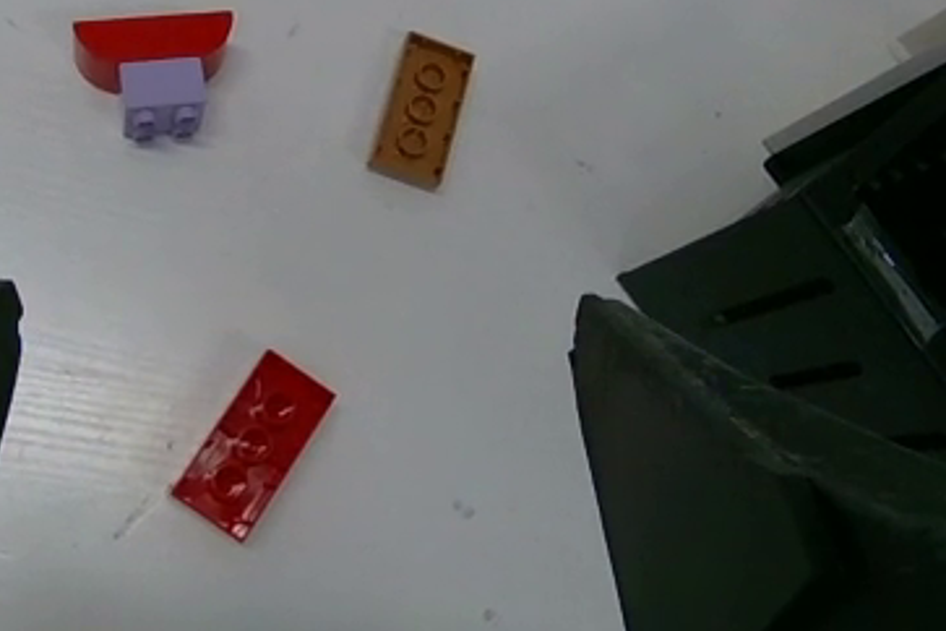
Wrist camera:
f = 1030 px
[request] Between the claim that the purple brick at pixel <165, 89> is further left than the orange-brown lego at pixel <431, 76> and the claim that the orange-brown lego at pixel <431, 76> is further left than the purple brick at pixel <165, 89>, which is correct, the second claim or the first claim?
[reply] The first claim
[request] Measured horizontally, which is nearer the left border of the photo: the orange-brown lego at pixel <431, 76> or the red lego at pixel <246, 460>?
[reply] The red lego
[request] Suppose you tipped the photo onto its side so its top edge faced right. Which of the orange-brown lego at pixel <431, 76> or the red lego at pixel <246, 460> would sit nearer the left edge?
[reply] The red lego
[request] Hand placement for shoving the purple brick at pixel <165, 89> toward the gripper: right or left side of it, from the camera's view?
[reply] Left
